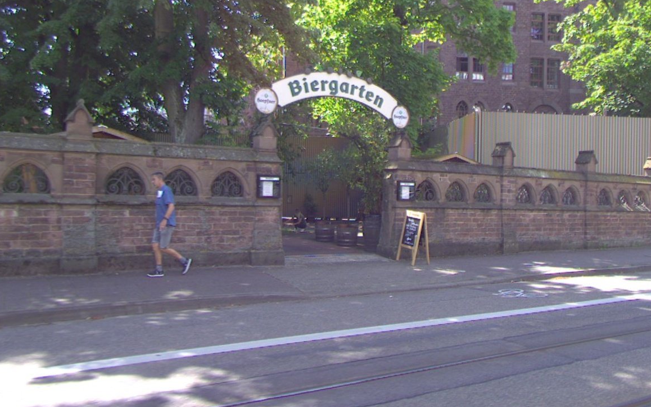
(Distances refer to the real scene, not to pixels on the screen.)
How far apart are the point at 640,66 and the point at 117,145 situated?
20.8m

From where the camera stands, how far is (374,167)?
548 inches

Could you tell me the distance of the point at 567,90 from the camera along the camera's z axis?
43.2 m

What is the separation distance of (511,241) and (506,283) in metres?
5.01

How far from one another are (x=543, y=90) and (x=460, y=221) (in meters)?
33.2

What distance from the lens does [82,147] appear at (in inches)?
372

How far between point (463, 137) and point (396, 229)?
382 inches

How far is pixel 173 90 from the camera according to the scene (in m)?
13.3

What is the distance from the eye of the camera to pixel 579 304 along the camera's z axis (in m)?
8.13

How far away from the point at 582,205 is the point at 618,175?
2.19 m

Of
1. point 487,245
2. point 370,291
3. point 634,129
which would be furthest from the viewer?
point 634,129

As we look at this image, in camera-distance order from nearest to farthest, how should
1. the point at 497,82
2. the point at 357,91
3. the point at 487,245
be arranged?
the point at 357,91 < the point at 487,245 < the point at 497,82

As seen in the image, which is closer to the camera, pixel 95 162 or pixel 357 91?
pixel 95 162

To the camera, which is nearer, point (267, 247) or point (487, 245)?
point (267, 247)

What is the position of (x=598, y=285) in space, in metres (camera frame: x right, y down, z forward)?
(4.84, 1.41, 9.85)

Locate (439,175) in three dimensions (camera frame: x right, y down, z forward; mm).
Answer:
(2850, -678, 13829)

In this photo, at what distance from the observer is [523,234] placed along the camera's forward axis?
15342mm

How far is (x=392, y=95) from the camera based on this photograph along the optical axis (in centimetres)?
1599

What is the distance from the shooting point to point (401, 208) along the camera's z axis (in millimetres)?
13074

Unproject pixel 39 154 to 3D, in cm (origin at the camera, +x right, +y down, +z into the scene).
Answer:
(-480, -78, 926)

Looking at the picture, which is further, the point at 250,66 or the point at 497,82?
the point at 497,82

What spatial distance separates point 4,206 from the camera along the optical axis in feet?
29.6

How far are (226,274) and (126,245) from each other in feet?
6.43
